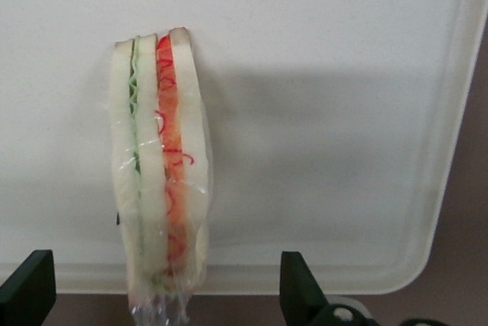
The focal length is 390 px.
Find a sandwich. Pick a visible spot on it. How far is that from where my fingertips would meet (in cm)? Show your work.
Where the fingertips would meet: at (170, 257), depth ~ 16.3 cm
Sandwich: at (158, 178), depth ~ 18.9 cm
Forward = object depth - fingertip depth = 18.9 - 16.3 = 2.6 cm
Right of the fingertips ~ -0.8 cm
Down from the fingertips ~ -3.0 cm
Total distance = sqrt(forward**2 + right**2 + down**2) = sqrt(2.6**2 + (-0.8)**2 + (-3.0)**2) = 4.0 cm
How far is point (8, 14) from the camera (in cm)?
23.4
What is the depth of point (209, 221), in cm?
28.2
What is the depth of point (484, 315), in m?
0.31
